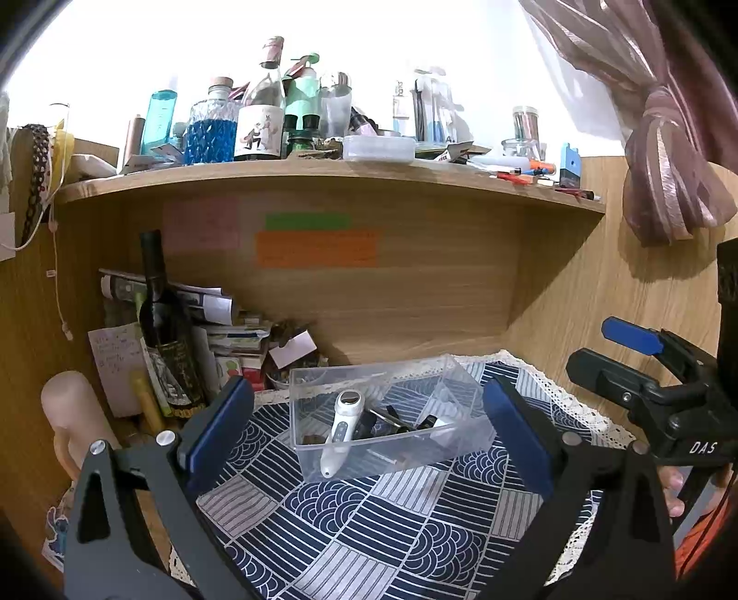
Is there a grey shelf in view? Nope
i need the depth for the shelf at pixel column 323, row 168 23.2 cm
